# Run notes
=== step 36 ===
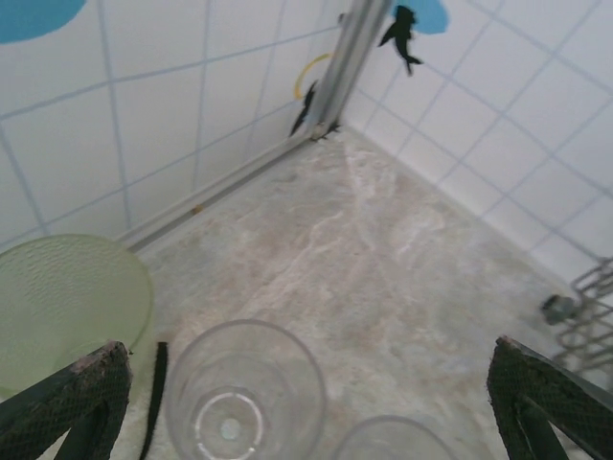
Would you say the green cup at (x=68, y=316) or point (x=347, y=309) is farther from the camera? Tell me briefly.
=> Point (x=347, y=309) sits farther back.
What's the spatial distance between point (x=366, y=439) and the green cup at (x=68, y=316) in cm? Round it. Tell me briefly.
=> 19 centimetres
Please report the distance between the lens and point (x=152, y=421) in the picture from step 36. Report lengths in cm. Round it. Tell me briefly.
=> That's 25 centimetres.
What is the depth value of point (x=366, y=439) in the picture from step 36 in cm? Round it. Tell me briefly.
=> I'd estimate 23 centimetres.
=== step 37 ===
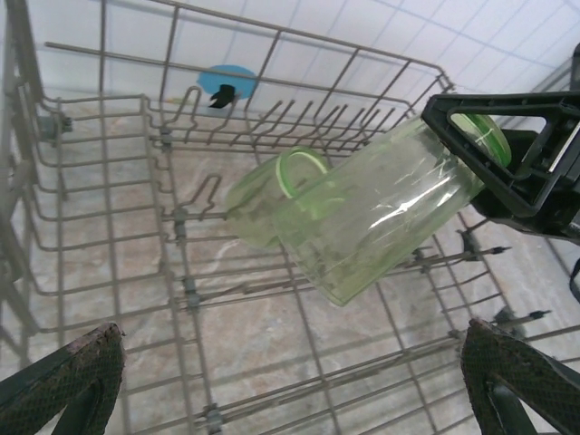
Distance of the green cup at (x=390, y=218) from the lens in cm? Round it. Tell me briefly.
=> About 20 centimetres from the camera.
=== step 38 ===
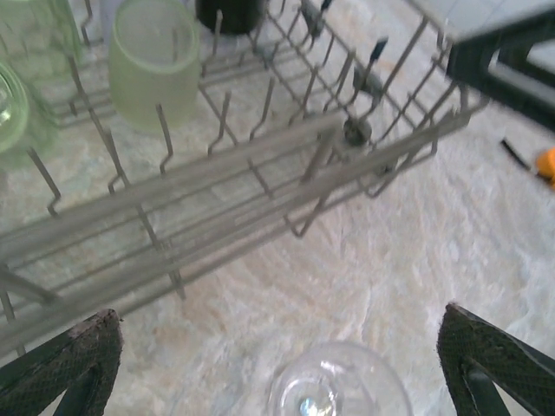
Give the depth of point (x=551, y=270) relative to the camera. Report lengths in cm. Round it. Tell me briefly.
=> I'd estimate 37 centimetres.
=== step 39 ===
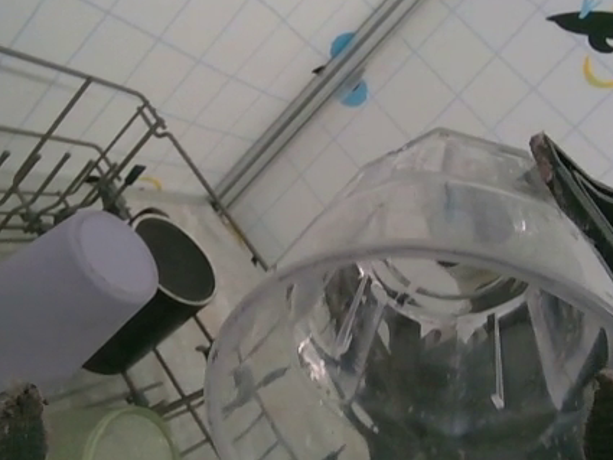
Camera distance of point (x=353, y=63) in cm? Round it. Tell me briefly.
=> Estimated at 82 centimetres.
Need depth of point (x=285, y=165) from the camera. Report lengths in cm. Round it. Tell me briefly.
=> Roughly 89 centimetres from the viewpoint.
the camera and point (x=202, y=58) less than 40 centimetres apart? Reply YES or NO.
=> NO
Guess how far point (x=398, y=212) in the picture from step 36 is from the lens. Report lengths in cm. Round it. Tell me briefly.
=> Looks like 45 centimetres.
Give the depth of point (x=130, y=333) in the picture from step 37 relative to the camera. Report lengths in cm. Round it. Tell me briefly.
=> I'd estimate 32 centimetres.
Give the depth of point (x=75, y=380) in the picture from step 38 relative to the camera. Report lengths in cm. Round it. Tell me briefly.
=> Approximately 8 centimetres.
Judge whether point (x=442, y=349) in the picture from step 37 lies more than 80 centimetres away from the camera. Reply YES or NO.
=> NO
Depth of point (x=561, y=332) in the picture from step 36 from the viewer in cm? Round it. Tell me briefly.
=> 40 centimetres from the camera.
